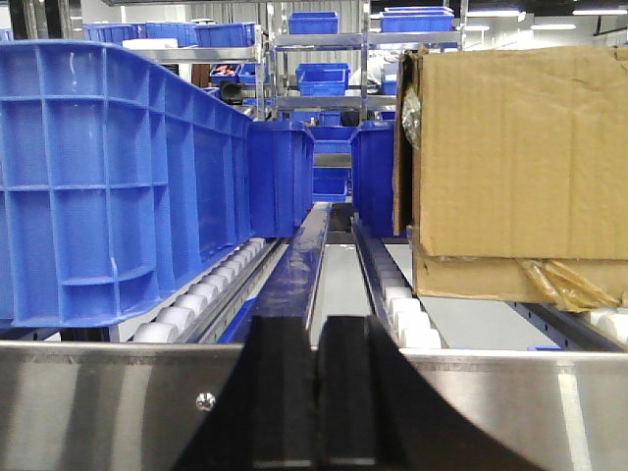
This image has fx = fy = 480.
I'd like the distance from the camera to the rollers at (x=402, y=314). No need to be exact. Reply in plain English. Around 350mm.
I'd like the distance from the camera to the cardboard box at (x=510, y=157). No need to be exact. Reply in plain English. Around 356mm.
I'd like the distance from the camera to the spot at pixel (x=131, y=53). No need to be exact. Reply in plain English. Around 287mm.
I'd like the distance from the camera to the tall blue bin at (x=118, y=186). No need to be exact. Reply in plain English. Around 281mm.
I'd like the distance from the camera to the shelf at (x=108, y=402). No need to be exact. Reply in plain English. Around 239mm.
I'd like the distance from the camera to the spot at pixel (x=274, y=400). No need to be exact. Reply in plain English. Around 81mm.
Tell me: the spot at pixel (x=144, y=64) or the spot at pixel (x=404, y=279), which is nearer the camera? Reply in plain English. The spot at pixel (x=144, y=64) is in front.
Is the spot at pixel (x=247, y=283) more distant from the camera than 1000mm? No.
